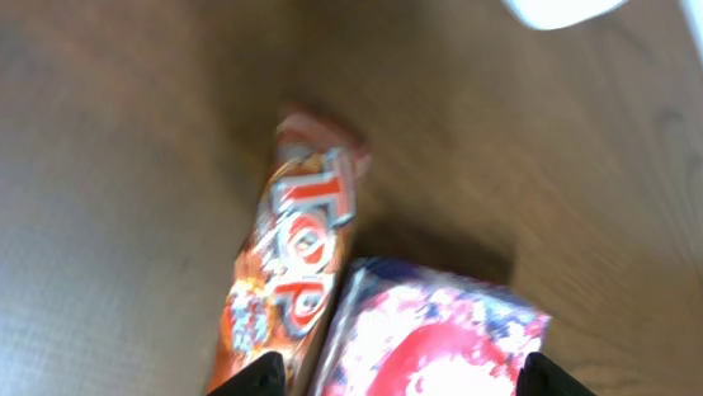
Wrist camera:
Measured at the fingertips, my distance to the brown-and-red chocolate bar is 105 millimeters.
